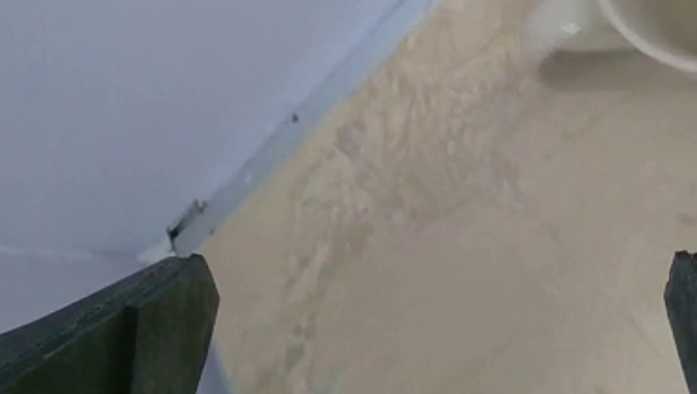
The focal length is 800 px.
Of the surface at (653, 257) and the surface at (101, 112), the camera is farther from the surface at (101, 112).
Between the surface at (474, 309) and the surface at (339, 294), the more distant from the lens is the surface at (339, 294).
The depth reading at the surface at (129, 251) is 58.8 cm.
